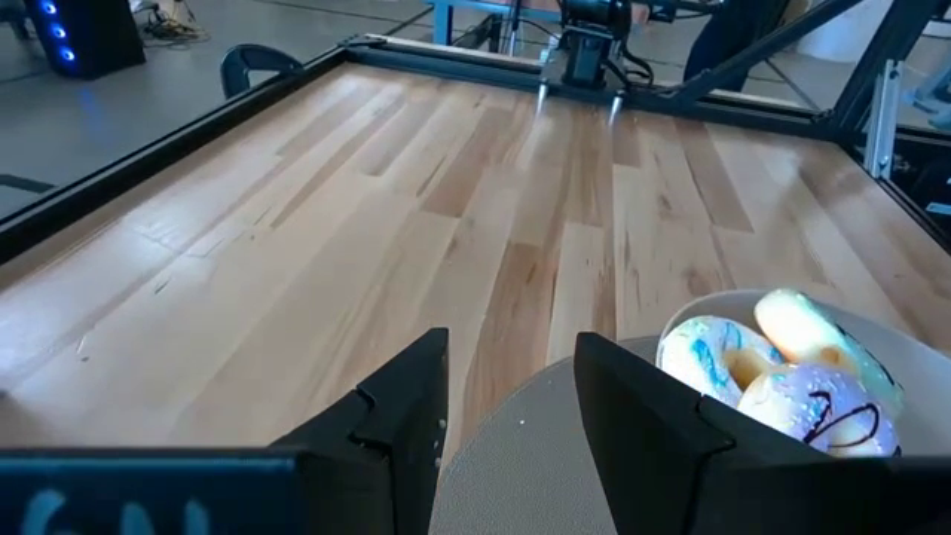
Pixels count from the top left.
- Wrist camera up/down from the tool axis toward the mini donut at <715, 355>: down
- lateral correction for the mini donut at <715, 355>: right 109 mm
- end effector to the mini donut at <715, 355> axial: 118 mm
